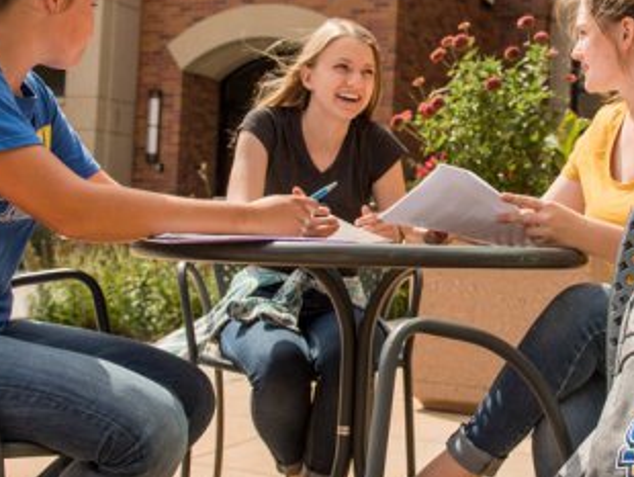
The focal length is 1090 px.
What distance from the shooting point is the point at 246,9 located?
44.0ft

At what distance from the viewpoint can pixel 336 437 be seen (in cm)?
264

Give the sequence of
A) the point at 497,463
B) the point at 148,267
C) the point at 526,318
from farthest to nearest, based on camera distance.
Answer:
the point at 148,267 > the point at 526,318 > the point at 497,463

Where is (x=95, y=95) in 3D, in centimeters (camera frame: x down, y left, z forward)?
(-177, 274, 1359)

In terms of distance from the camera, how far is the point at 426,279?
5482mm

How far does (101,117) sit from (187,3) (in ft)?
5.98

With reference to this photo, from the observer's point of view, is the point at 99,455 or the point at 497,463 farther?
the point at 497,463

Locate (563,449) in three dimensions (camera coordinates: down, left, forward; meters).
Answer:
(0.38, -0.45, 1.94)

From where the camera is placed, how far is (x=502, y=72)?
6481 millimetres

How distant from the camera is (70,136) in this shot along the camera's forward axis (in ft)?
8.18

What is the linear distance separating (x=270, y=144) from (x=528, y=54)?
3.38 m

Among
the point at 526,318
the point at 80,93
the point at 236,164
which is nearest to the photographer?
the point at 236,164

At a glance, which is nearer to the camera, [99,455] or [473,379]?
[99,455]

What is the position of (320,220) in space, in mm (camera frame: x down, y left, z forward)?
(-37, -7, 2211)

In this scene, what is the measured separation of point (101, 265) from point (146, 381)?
6829mm

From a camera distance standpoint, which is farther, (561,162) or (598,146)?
(561,162)

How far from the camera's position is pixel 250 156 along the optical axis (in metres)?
3.34

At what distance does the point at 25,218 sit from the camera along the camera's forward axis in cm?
209

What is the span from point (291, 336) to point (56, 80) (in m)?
12.2

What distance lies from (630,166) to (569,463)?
46.7 inches

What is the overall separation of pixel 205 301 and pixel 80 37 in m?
1.34

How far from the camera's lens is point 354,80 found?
3.34 meters

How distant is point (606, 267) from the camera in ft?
17.0
